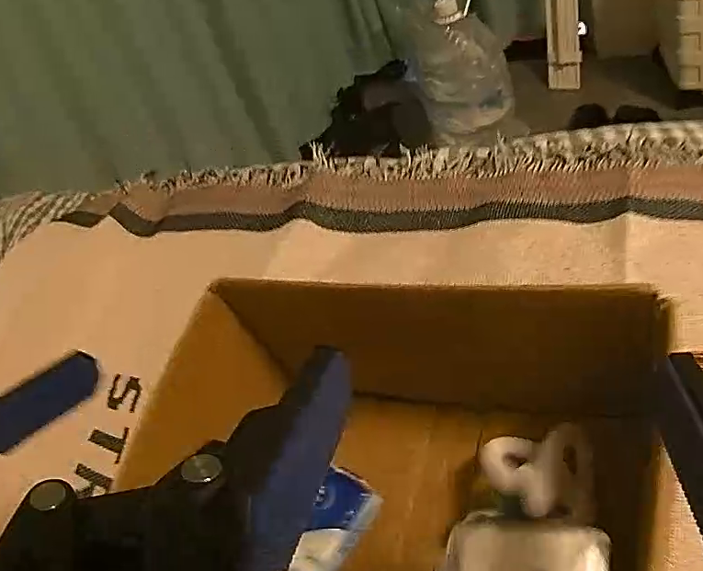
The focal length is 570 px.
Between the surface at (x=609, y=413) and the surface at (x=368, y=31), the one that lies farther from the camera is the surface at (x=368, y=31).
Between the surface at (x=398, y=58) and the surface at (x=172, y=79), the one that lies farther from the camera is the surface at (x=398, y=58).
Between the surface at (x=141, y=119) and the surface at (x=660, y=469), the one that lies farther from the camera is the surface at (x=141, y=119).
Straight-line distance, the surface at (x=172, y=79) to the surface at (x=368, y=31): 1.01 meters.
